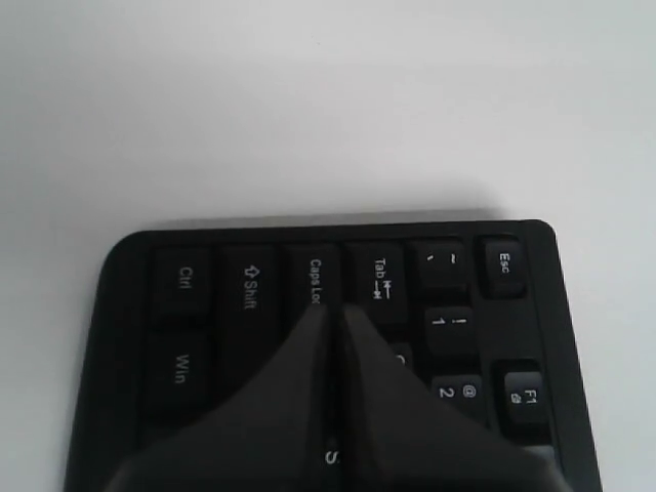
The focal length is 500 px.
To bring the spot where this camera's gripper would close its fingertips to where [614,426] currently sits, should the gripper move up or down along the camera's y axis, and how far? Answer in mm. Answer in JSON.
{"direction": "down", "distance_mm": 31}

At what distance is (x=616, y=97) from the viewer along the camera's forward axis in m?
0.201

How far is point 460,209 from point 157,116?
0.113m

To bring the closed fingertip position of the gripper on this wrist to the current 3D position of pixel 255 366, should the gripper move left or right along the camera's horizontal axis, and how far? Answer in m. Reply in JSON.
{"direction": "left", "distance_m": 0.021}

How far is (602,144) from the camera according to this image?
0.638 feet

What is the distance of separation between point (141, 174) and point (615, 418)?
176 millimetres

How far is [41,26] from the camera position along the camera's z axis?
18.6 cm

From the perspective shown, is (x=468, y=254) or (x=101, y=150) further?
(x=101, y=150)

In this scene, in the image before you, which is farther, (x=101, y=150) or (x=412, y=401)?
(x=101, y=150)

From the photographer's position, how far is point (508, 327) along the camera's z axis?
149 mm

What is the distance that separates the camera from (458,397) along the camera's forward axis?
13.9 centimetres

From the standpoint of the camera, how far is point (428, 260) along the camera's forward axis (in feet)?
0.494

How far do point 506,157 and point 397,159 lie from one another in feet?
0.136

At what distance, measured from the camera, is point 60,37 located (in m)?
0.185

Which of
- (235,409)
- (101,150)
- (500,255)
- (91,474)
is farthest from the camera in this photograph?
(101,150)

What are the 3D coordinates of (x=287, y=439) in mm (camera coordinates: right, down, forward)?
(-5, 26, 62)

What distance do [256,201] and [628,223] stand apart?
5.31 inches

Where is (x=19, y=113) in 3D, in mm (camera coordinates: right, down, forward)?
(-105, -38, 175)

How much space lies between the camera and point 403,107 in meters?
0.191

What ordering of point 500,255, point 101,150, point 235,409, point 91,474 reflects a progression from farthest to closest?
1. point 101,150
2. point 500,255
3. point 91,474
4. point 235,409

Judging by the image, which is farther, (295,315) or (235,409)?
(295,315)

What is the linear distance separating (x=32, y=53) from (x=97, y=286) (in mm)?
94

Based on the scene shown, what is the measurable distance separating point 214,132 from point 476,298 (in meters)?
0.105

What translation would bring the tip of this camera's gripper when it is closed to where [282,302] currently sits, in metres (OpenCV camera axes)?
(-0.014, -0.011, 0.025)

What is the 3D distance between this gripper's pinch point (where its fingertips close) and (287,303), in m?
0.030

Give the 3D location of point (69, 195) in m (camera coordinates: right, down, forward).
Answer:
(-0.085, -0.010, 0.168)

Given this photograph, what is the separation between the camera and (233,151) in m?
0.179
